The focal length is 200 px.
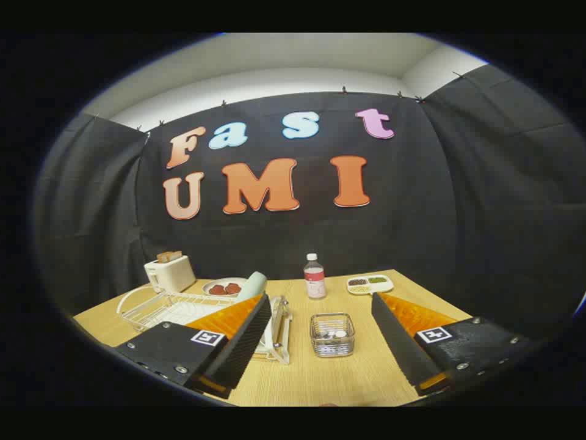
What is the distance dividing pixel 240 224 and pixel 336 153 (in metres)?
0.53

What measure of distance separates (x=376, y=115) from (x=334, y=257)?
31.11 inches

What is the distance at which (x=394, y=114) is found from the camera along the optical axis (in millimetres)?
773

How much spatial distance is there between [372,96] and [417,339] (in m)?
1.12

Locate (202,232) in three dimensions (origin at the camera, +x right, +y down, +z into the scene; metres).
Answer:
(-0.406, 0.060, 0.836)

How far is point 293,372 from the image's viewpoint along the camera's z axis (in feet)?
0.85

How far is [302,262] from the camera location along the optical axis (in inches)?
31.39

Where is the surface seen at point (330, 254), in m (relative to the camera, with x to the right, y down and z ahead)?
(0.151, 0.160, 0.789)

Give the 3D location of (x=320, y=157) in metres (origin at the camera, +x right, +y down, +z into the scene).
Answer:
(0.109, -0.302, 0.797)

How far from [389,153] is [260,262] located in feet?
2.57

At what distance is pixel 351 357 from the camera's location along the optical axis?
0.28 meters

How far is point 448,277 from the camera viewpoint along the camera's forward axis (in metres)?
0.72

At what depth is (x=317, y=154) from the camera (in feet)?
2.62

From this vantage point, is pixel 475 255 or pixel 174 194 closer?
pixel 475 255

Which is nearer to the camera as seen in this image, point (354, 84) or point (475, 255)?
point (475, 255)

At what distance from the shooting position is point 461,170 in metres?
0.65

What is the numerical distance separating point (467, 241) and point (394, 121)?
0.74 m

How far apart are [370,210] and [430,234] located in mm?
318

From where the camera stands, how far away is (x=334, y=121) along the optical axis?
795mm

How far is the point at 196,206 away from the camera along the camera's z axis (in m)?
0.84
